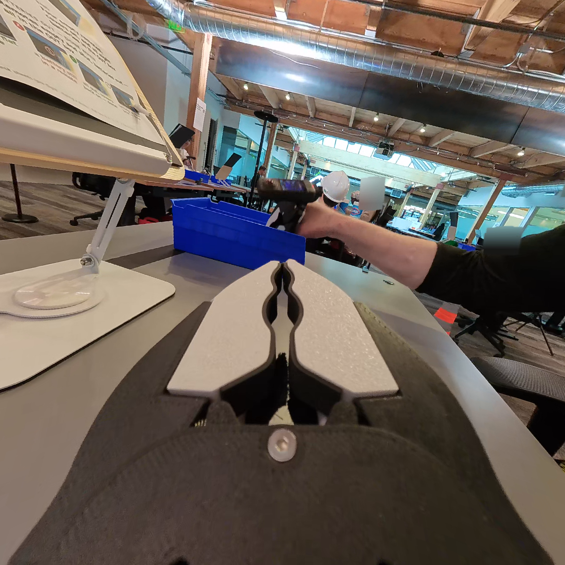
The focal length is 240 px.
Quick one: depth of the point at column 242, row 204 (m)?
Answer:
around 4.607 meters
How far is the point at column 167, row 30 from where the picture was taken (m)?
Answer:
around 4.570 meters
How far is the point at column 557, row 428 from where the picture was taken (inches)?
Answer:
around 14.8 inches
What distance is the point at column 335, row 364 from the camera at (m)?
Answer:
around 0.070 meters
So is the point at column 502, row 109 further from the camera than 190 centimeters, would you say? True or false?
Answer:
true
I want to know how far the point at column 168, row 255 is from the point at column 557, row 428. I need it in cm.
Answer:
around 73.1 centimeters
